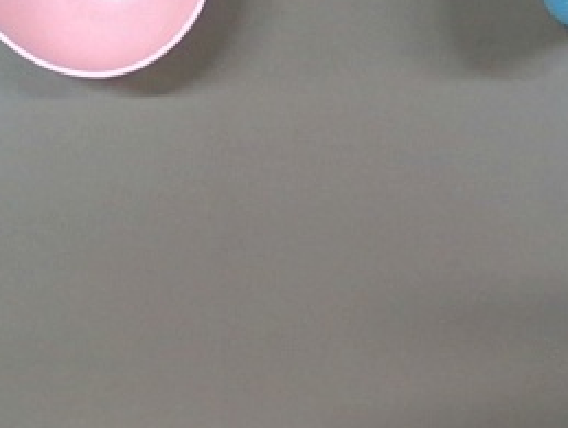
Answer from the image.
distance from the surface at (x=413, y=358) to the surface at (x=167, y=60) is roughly 23.5 centimetres
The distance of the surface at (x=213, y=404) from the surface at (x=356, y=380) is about 9.2 centimetres.
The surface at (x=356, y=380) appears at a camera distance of 53.1 centimetres.
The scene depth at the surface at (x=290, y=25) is 50.9 centimetres.
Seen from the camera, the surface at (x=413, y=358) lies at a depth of 53.0 centimetres.
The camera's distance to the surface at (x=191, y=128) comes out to 51.4 centimetres.
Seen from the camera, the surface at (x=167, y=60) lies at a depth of 51.0 centimetres.
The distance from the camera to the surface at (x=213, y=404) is 53.1 centimetres.
